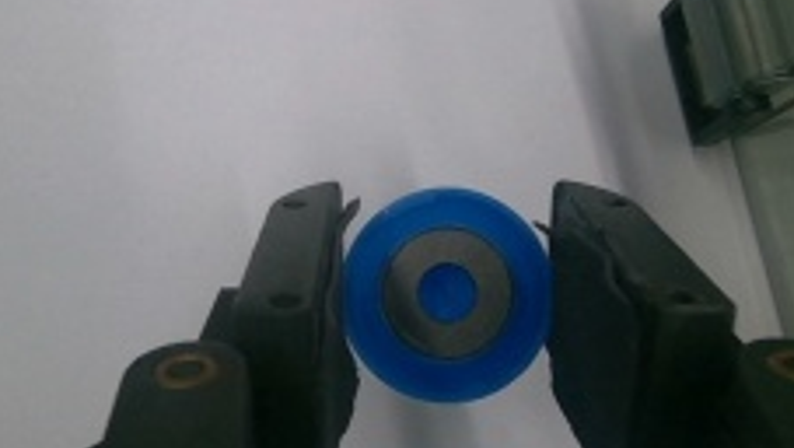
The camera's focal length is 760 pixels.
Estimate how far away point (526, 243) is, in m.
0.088
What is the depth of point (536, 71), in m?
0.148
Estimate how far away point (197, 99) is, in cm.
14.7
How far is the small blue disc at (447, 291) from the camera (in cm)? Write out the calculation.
Real size ≈ 2.4 cm
Endpoints: (447, 190), (447, 400)
Size in pixels = 400 - 190 = 210 px
Depth = focal length × real size / size in pixels = 760 × 2.4 / 210 = 8.7 cm
